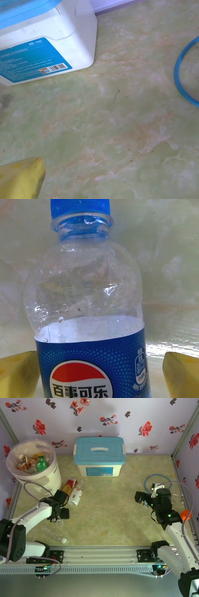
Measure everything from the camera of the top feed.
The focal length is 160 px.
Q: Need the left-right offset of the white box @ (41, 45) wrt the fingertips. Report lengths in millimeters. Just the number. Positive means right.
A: -160
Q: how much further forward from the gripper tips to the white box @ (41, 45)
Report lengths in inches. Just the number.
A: 10.4
